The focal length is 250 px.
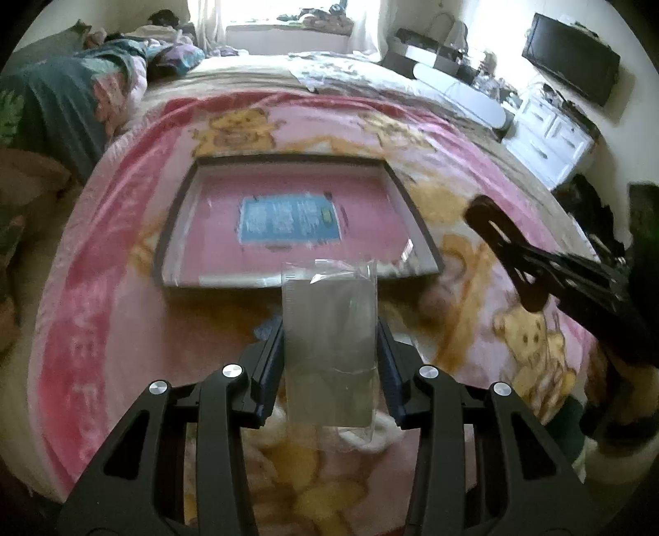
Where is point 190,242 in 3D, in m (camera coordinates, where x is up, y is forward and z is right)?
(0.024, 0.272, -0.166)

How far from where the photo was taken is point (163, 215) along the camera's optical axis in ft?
0.960

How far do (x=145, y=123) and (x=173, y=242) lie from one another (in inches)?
16.55

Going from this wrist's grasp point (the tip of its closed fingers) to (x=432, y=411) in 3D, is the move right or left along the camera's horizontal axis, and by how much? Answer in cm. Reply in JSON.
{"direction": "right", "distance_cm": 3.0}

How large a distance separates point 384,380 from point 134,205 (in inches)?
15.81

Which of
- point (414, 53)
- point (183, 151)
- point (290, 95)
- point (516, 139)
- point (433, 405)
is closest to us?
point (433, 405)

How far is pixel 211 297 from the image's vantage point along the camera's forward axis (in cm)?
21.7

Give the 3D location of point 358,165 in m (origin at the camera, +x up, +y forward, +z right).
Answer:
(0.157, 0.389, 0.048)

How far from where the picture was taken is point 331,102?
593mm

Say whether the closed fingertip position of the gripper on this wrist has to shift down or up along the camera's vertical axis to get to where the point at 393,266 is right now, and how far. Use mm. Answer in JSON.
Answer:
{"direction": "up", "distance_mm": 31}

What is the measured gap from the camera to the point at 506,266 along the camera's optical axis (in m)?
0.169

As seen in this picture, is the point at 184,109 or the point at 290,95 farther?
the point at 290,95

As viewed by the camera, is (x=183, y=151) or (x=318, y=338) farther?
(x=183, y=151)

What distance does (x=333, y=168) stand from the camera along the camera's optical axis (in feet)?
1.263

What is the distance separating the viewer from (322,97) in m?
0.606

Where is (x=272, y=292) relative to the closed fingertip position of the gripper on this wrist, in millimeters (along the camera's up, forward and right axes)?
(8, 92, -50)

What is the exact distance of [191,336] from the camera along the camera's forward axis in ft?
0.678

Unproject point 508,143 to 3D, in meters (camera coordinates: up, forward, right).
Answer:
(0.810, 1.265, 1.222)

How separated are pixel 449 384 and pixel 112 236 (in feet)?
1.304

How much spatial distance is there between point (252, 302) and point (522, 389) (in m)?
0.336

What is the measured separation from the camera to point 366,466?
158 mm

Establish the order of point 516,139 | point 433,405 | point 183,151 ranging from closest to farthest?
point 433,405, point 183,151, point 516,139

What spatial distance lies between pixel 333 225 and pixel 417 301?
13.8 centimetres

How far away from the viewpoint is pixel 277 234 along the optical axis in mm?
296

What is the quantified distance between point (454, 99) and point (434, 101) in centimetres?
101.8

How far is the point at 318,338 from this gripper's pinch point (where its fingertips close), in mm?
29

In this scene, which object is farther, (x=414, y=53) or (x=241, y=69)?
(x=414, y=53)
